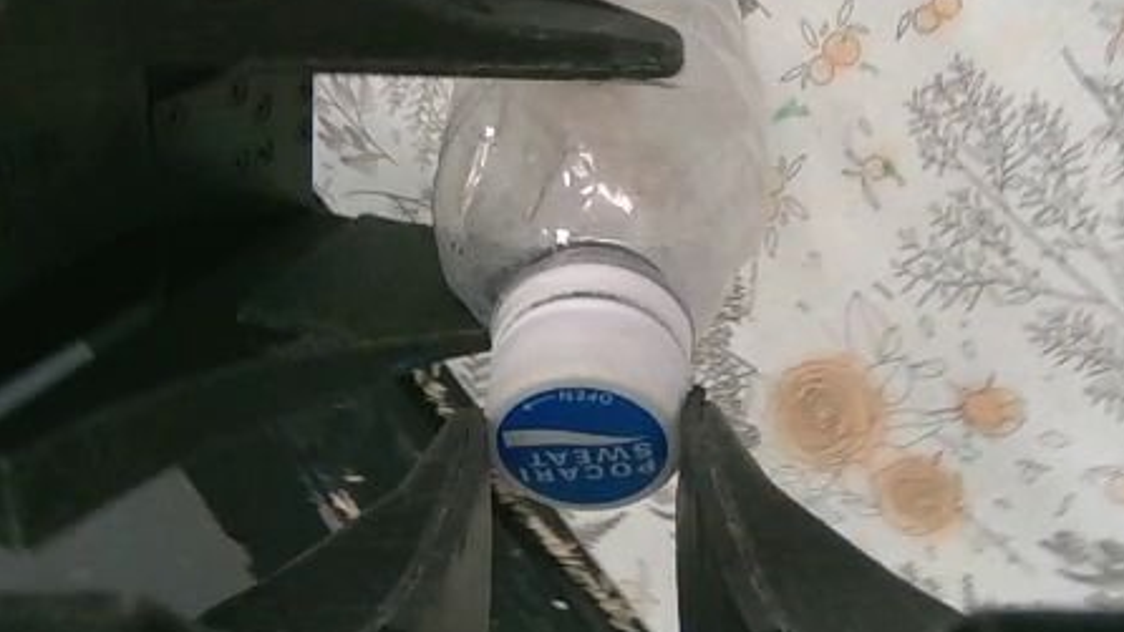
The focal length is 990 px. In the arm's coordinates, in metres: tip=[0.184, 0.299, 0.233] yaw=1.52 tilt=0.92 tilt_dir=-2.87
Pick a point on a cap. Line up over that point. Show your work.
Cap: at (590, 336)
Going straight down, the gripper lands at: (591, 425)
Offset right in the picture ≈ 0.004 m
Offset up in the picture ≈ 0.014 m
Picture right, in the arm's axes = (cos(yaw), sin(yaw)) = (cos(1.52), sin(1.52)) = (0.051, 0.999)
Picture up, in the arm's axes = (-sin(yaw), cos(yaw)) = (-0.999, 0.051)
Move = offset right × picture right + offset up × picture up = 0.004 × (0.051, 0.999) + 0.014 × (-0.999, 0.051) = (-0.014, 0.005) m
Target = tip + move = (0.184, 0.299) + (-0.014, 0.005) = (0.170, 0.304) m
Length of the move = √((-0.014)² + 0.005²) = 0.015 m
Lined up before the move (within 0.02 m)? 0.015 < 0.02, so yes
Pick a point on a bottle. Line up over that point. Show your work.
Bottle: at (596, 205)
Going straight down, the gripper lands at: (591, 425)
Offset right in the picture ≈ -0.005 m
Offset up in the picture ≈ 0.035 m
Picture right, in the arm's axes = (cos(yaw), sin(yaw)) = (cos(1.52), sin(1.52)) = (0.051, 0.999)
Picture up, in the arm's axes = (-sin(yaw), cos(yaw)) = (-0.999, 0.051)
Move = offset right × picture right + offset up × picture up = -0.005 × (0.051, 0.999) + 0.035 × (-0.999, 0.051) = (-0.035, -0.003) m
Target = tip + move = (0.184, 0.299) + (-0.035, -0.003) = (0.149, 0.296) m
Length of the move = √((-0.035)² + (-0.003)²) = 0.035 m
Lined up before the move (within 0.02 m)? 0.035 ≥ 0.02, so no
